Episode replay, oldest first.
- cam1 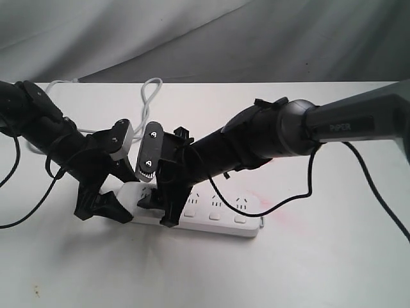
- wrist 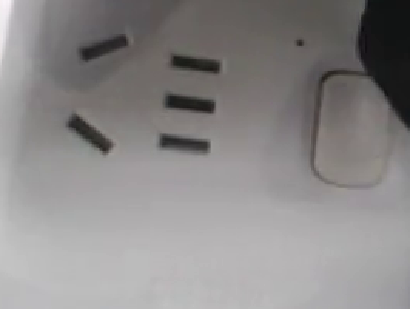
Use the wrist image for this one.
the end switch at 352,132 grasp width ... 12mm
